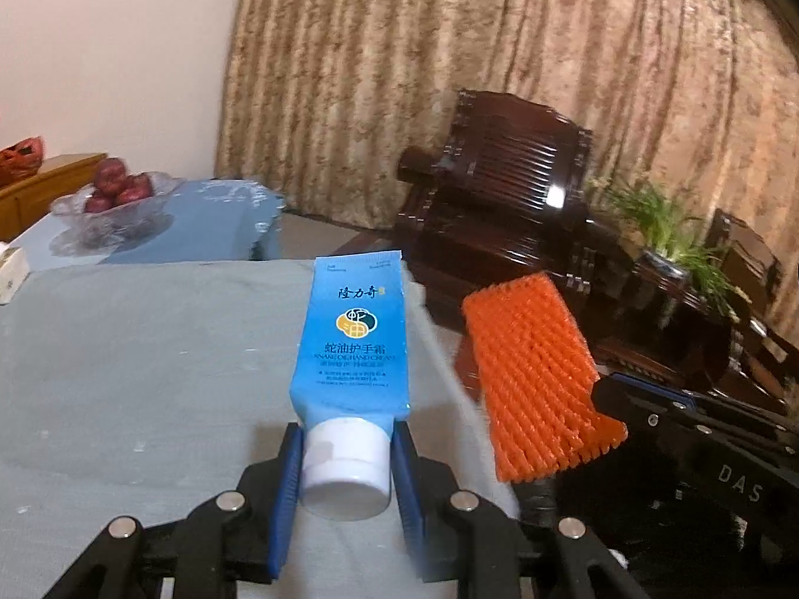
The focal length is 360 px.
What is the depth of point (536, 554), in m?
0.062
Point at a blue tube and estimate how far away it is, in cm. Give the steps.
Pixel: (349, 392)
Endpoints: (290, 388), (407, 383)
Span in pixels = sqrt((407 - 290)**2 + (388 - 383)**2) = 117 px
Real span ~ 4.3 cm
Distance = focal length * real span / span in pixels = 360 * 4.3 / 117 = 13.2 cm
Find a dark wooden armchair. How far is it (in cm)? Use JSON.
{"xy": [496, 209], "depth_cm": 158.0}
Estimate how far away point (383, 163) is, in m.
1.951
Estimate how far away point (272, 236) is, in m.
1.054
